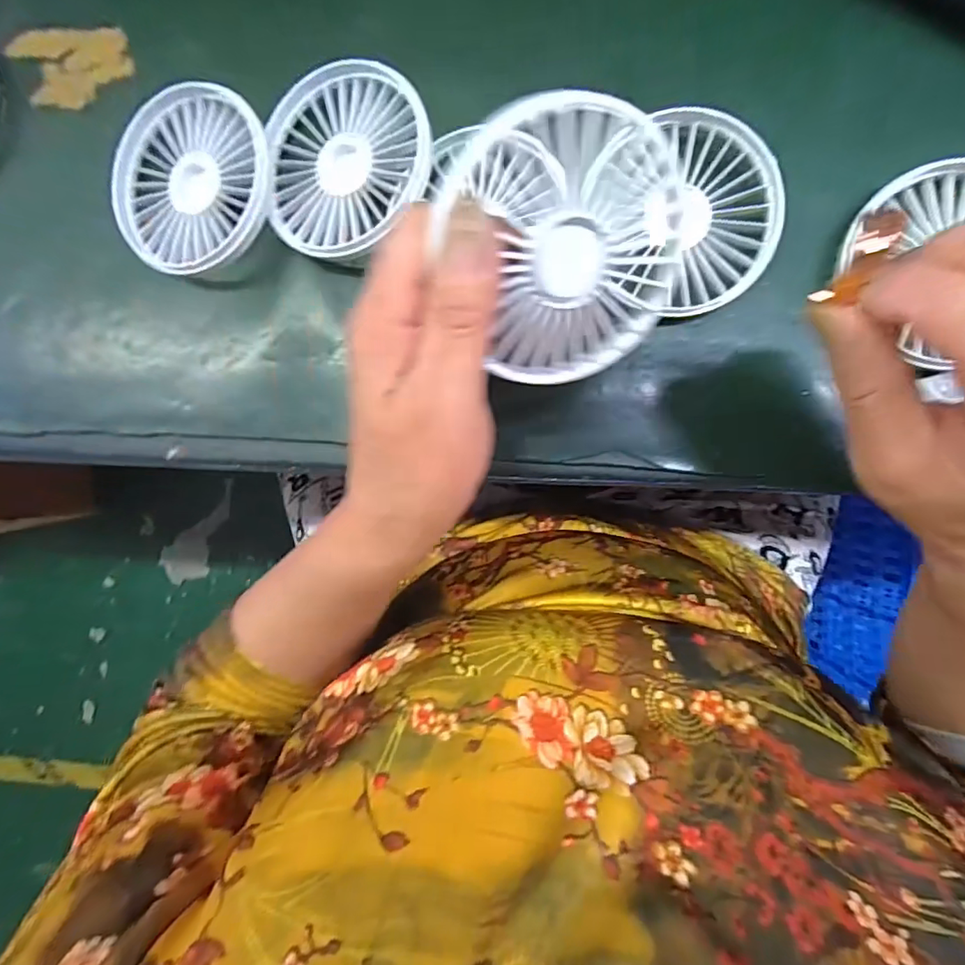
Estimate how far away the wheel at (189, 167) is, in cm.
26.6
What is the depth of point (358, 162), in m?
0.244
